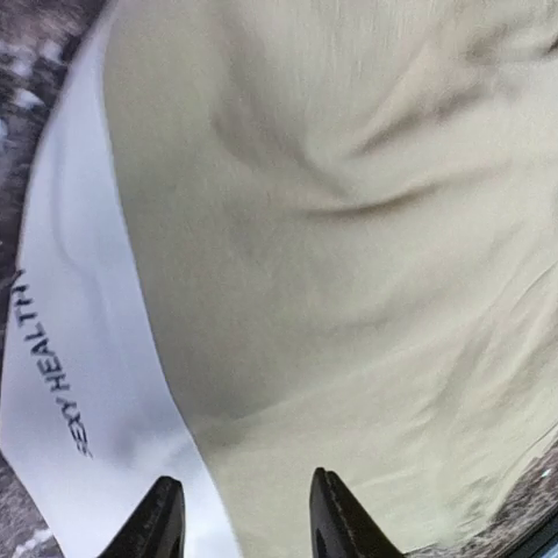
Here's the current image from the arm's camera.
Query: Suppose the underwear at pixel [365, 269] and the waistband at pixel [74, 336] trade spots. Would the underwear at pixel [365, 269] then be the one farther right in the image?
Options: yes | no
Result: no
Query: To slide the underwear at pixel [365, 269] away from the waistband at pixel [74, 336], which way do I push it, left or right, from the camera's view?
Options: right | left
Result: right
